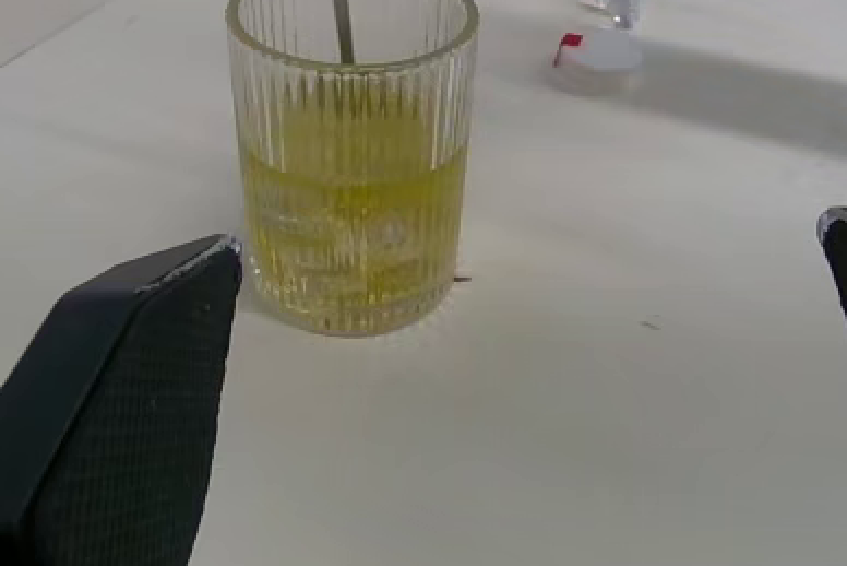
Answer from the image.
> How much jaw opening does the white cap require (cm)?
Maybe 4.0 cm.
